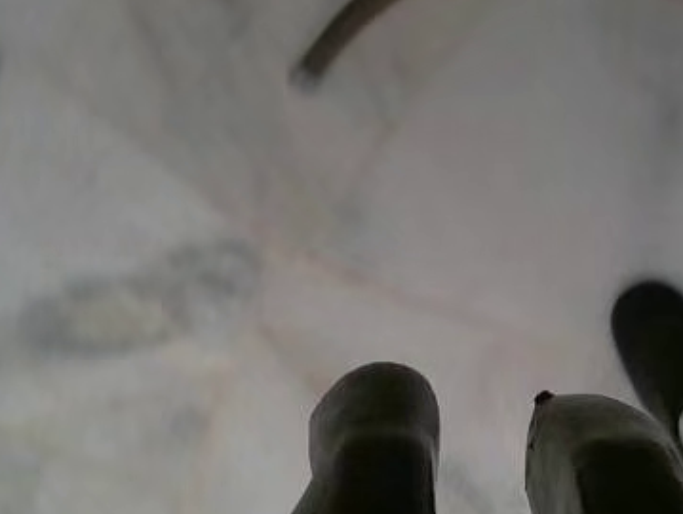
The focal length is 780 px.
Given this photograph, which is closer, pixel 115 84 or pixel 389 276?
pixel 389 276

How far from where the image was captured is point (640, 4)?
24.74 inches

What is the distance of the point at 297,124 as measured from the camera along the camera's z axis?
2.345 feet

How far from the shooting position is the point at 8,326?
0.822m

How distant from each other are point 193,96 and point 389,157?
0.656 feet

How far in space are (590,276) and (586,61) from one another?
6.95 inches

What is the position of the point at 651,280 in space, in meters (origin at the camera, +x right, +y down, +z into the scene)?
(0.254, 0.019, 0.617)

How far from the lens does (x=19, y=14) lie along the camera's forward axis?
0.856 meters

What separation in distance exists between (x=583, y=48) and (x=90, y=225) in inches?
19.23

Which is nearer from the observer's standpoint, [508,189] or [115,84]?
[508,189]

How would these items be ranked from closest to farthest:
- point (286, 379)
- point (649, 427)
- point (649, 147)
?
1. point (649, 427)
2. point (649, 147)
3. point (286, 379)

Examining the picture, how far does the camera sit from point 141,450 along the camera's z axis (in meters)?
0.761

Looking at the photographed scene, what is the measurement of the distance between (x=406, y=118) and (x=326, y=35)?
0.104m

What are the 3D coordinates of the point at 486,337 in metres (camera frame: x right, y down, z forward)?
(0.125, 0.070, 0.657)

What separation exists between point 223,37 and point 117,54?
118mm

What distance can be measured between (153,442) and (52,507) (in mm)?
140

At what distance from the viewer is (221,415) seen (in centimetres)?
73.3

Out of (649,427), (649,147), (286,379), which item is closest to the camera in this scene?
(649,427)

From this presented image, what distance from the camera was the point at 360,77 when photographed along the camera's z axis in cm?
69.6

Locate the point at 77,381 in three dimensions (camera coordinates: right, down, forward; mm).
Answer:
(-262, 125, 788)

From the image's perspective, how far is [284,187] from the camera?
71.8 cm

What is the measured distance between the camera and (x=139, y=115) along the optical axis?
30.48 inches

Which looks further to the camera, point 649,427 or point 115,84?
point 115,84
